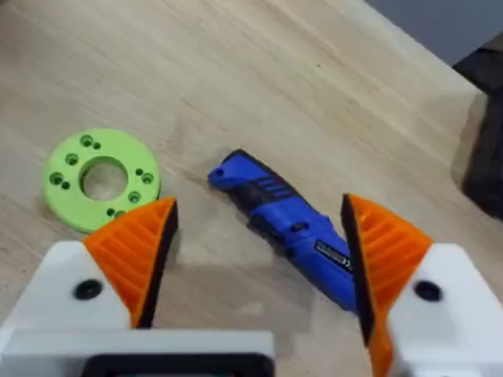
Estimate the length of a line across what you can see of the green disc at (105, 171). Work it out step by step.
Physical span ~ 8.6 cm
Opposite edges: (48, 201), (148, 150)
Span in the image = sqrt((148 - 48)**2 + (201 - 150)**2) = 112 px
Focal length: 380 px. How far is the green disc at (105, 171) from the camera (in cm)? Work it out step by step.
Depth = focal length * physical span / span in the image = 380 * 8.6 / 112 = 29.2 cm
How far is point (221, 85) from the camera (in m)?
0.386
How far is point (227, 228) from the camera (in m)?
0.355
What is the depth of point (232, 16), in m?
0.408
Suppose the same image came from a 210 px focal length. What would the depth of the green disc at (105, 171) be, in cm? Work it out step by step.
Depth = focal length * physical span / span in the image = 210 * 8.6 / 112 = 16.1 cm
